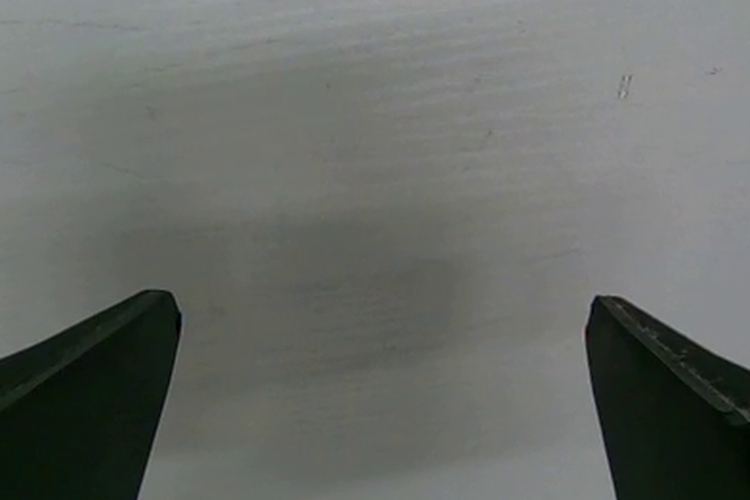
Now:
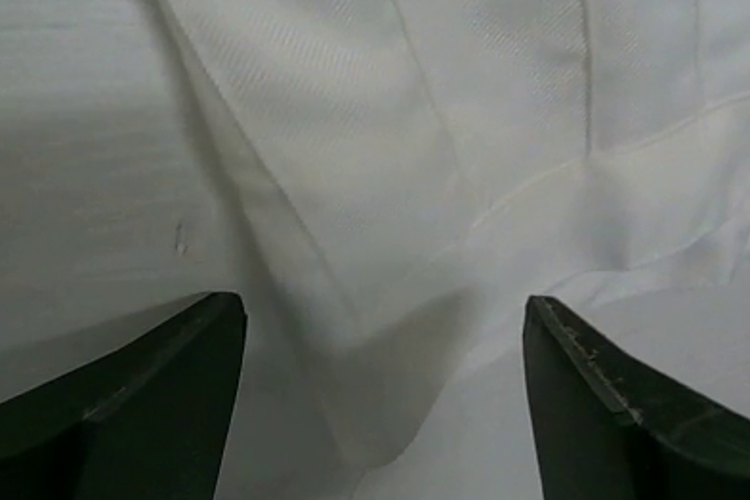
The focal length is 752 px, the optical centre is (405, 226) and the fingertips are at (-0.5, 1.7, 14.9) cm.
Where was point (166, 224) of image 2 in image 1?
[616, 78]
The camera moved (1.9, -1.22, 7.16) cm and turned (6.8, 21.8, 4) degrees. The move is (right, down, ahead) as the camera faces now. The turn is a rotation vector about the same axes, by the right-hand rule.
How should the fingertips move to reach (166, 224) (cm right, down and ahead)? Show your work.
In image 1: (616, 78)
Lens distortion: small
Without the rotation = (616, 78) rotated by (-6.8, -21.8, -4) degrees = (316, 169)
Shift in x = 316 - 166 = 150 px
Pixels from centre = 316 - 405 = -89 px
Depth = (focal length · move right - pixels from centre · move ahead) / shift = (752 · 1.9 - (-89) · 7.16) / 150 = (1428.8 - (-637.24)) / 150 = 2066.04 / 150 = 13.8 cm
Right of the camera = (x - centre x) · depth / focal length = (166 - 405) · 13.8 / 752 = -4.4 cm
Down from the camera = (y - centre y) · depth / focal length = (224 - 226) · 13.8 / 752 = 0.0 cm
Offset = (right, down, depth) - fingertips = (-4.4, 0.0, 13.8) - (-0.5, 1.7, 14.9) = (-3.9, -1.7, -1.1) cm
Is that point where the fingertips would close? no
